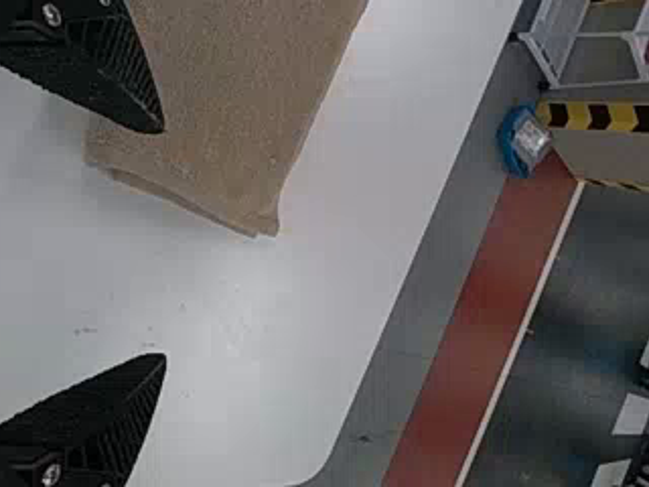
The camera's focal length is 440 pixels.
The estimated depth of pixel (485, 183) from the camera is 206cm.
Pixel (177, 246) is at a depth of 34cm.
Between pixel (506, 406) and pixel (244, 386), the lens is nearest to pixel (244, 386).
